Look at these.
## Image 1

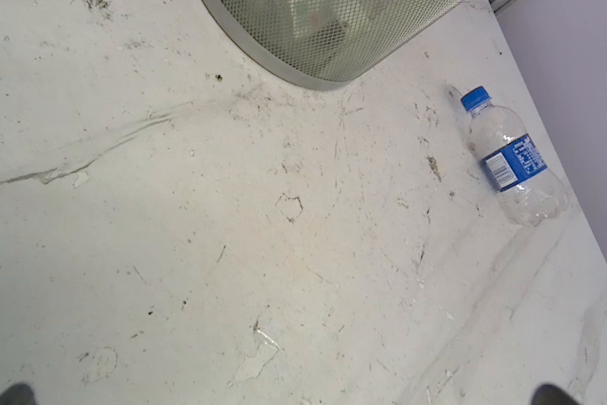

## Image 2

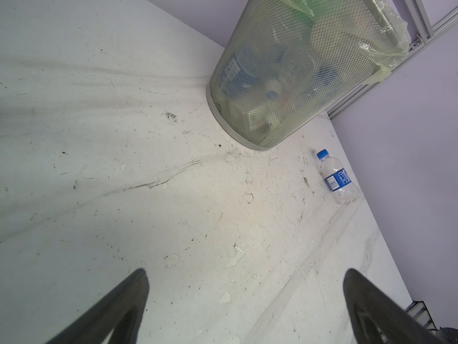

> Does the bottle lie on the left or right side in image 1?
right
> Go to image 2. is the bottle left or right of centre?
right
